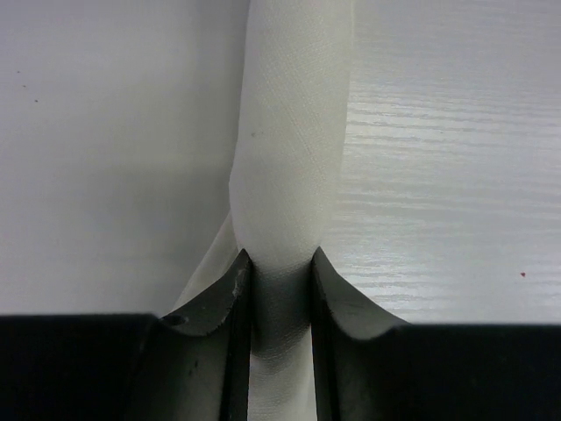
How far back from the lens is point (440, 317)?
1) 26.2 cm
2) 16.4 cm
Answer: 2)
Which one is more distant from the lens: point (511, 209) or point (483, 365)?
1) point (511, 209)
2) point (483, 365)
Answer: 1)
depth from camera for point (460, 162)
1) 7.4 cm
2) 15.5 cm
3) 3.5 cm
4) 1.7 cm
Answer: 2)
